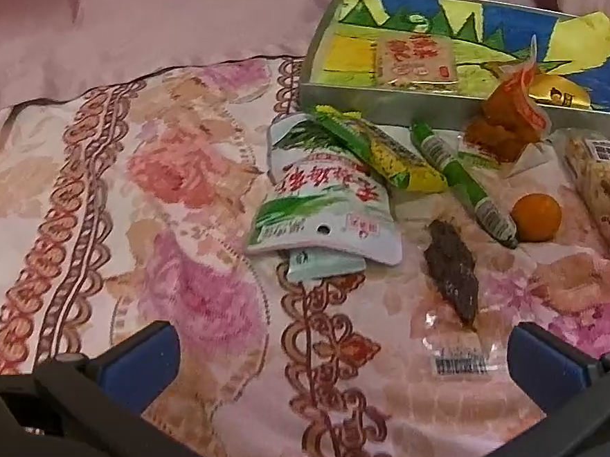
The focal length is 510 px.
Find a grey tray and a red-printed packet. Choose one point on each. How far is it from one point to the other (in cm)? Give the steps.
Grey tray: pixel (584, 118), depth ≈ 38.7 cm
Red-printed packet: pixel (415, 59), depth ≈ 46.8 cm
Difference across the image ≈ 14.6 cm
Depth difference = 46.8 - 38.7 = 8.1 cm
Total distance = sqrt(difference across the image^2 + depth difference^2) = sqrt(14.6^2 + 8.1^2) = 16.7 cm
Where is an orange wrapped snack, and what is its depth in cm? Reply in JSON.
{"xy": [507, 127], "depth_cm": 37.0}
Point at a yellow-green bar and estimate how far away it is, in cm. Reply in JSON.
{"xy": [383, 151], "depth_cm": 34.2}
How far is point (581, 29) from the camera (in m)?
0.56
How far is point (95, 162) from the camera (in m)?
0.36
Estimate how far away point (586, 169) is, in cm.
34.3
